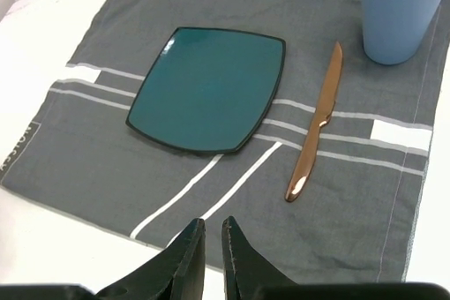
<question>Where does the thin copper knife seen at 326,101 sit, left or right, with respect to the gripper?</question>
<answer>right</answer>
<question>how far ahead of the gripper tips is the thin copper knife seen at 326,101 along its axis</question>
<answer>about 24.2 centimeters</answer>
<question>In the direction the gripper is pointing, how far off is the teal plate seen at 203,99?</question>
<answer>about 27.9 centimeters</answer>
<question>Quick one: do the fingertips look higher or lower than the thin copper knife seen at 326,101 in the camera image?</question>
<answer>lower</answer>
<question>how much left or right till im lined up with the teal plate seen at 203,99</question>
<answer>2.2 centimeters left</answer>
